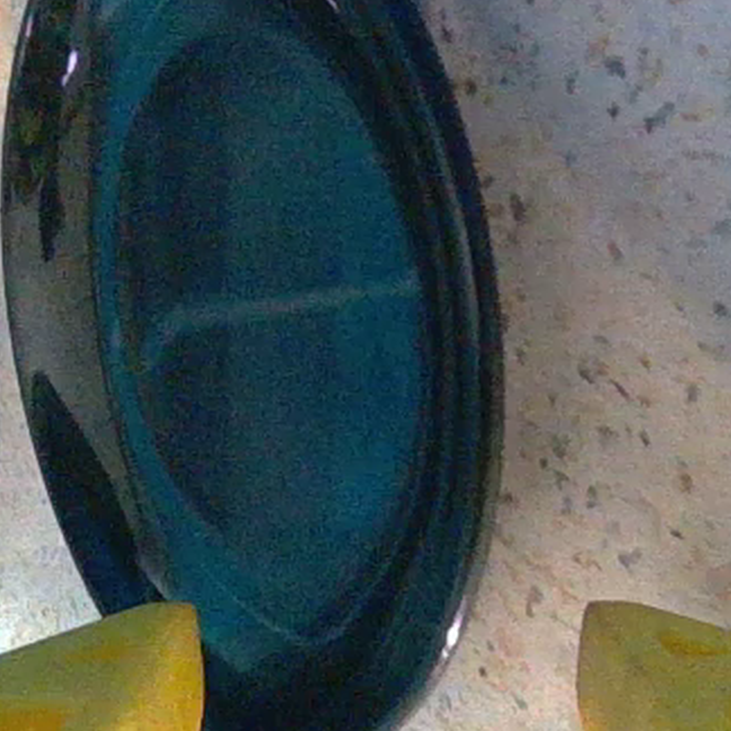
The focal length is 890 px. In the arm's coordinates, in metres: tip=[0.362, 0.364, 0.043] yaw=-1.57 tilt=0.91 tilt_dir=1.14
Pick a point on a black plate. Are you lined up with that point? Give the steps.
Black plate: at (253, 301)
Spot straight below the gripper: (484, 607)
Error right in the picture ≈ -0.059 m
Error up in the picture ≈ 0.031 m
Picture right, in the arm's axes = (cos(yaw), sin(yaw)) = (cos(-1.57), sin(-1.57)) = (0.001, -1.000)
Picture up, in the arm's axes = (-sin(yaw), cos(yaw)) = (1.000, 0.001)
Move = error right × picture right + error up × picture up = -0.059 × (0.001, -1.000) + 0.031 × (1.000, 0.001) = (0.031, 0.059) m
Target = tip + move = (0.362, 0.364) + (0.031, 0.059) = (0.393, 0.423) m
Distance to move = √(0.031² + 0.059²) = 0.067 m
Lined up (within 0.02 m)? 0.067 ≥ 0.02, so no
